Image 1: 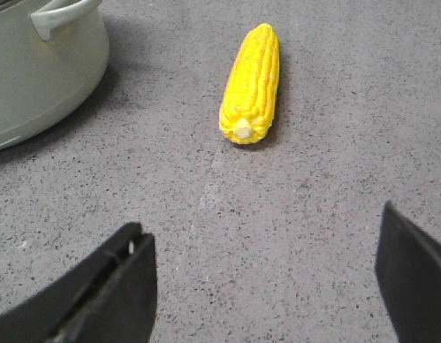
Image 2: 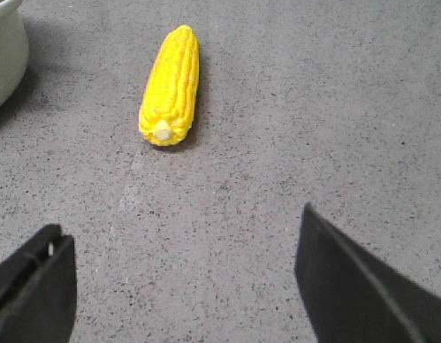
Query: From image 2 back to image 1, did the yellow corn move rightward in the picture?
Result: Yes.
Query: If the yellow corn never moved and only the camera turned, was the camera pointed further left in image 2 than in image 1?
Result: No.
